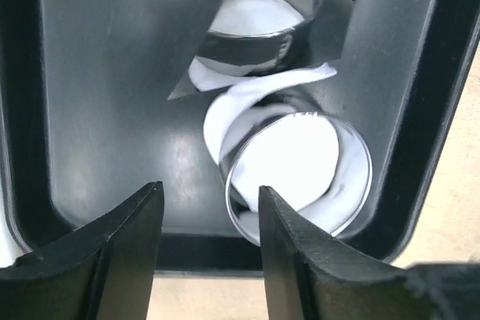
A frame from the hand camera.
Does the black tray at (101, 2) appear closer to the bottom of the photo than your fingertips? No.
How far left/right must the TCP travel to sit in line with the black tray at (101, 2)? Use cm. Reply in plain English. Best guess: 6 cm left.
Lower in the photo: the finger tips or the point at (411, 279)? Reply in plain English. The point at (411, 279) is lower in the photo.
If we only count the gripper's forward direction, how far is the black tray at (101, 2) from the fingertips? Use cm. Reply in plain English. Close to 9 cm.
